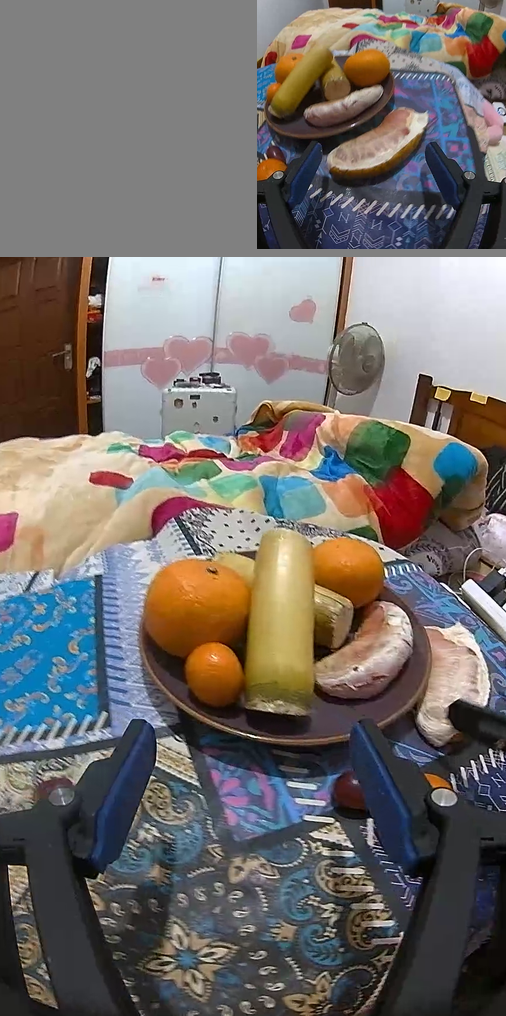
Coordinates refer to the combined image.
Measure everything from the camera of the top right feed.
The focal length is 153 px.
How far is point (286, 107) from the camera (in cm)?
16.1
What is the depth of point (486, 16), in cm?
40.1
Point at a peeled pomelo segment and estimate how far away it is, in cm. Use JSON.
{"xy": [343, 107], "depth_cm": 15.3}
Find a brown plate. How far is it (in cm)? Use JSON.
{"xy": [377, 109], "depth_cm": 16.3}
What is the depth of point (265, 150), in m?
0.151
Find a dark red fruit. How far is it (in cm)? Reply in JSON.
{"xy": [275, 152], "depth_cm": 13.1}
